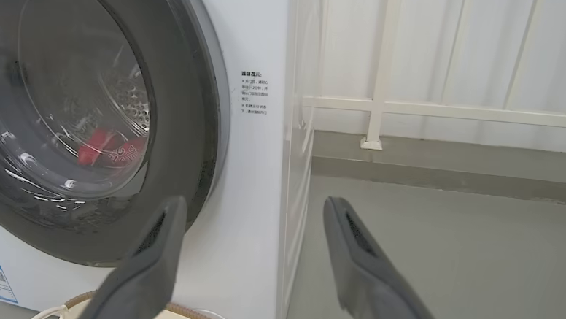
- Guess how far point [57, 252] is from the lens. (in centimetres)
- Somewhere near 50.2 centimetres.
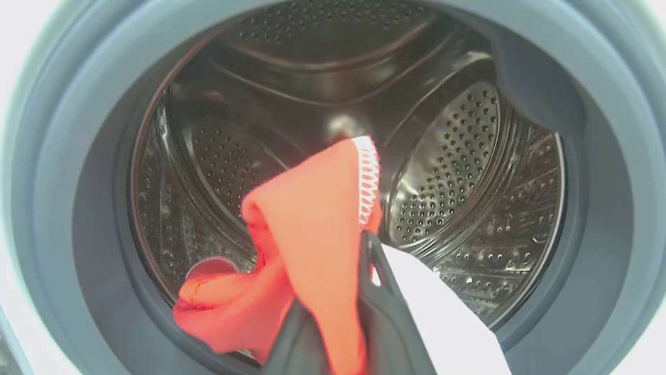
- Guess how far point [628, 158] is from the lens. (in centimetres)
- Somewhere near 14.8 centimetres.
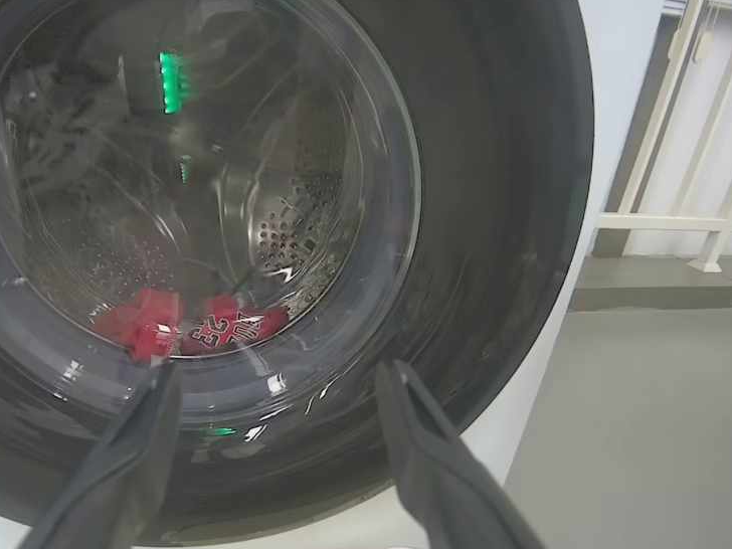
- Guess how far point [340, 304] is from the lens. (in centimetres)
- Somewhere near 40.6 centimetres.
